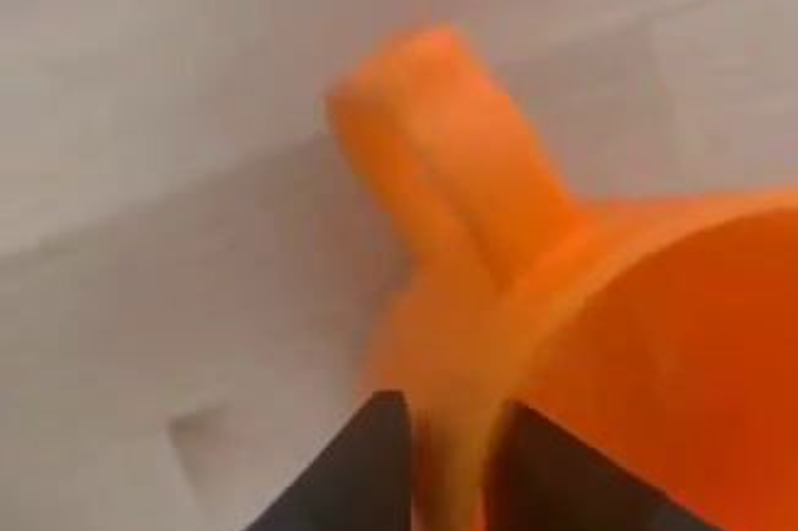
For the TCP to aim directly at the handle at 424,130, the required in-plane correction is 1 millimetre left and 39 millimetres up.
